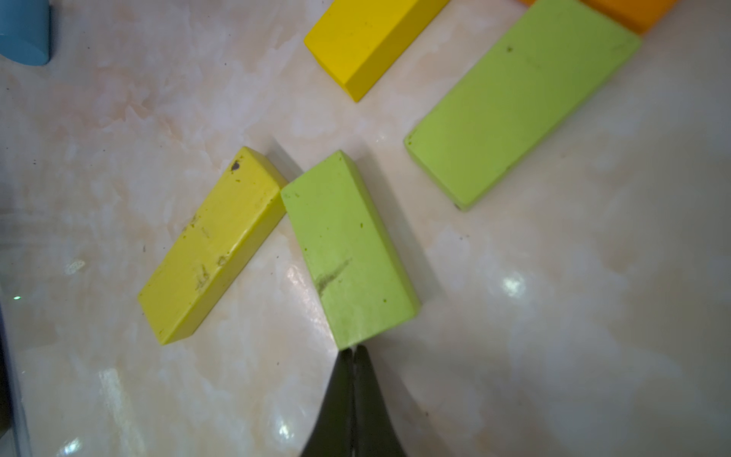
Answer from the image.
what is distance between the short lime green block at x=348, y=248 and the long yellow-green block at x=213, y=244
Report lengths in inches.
2.5 inches
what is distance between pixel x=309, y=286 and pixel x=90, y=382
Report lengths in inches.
6.2 inches
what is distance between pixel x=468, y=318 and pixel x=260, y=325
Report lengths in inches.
3.4 inches
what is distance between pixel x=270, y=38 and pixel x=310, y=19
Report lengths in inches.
0.9 inches
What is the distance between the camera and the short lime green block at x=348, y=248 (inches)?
3.4 inches
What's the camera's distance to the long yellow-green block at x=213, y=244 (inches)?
4.4 inches
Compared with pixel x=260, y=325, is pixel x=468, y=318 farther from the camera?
no
